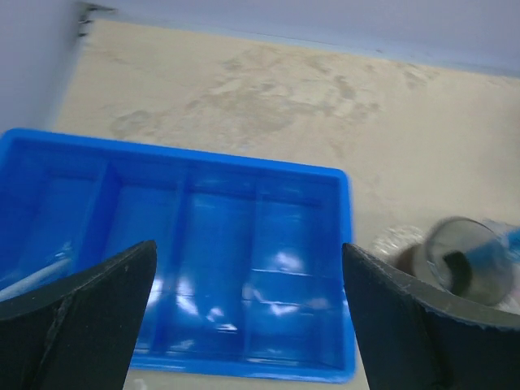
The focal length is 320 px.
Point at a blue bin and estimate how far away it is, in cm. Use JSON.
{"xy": [248, 302], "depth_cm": 34.8}
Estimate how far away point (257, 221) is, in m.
0.382
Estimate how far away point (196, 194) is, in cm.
38.6
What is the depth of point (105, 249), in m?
0.342
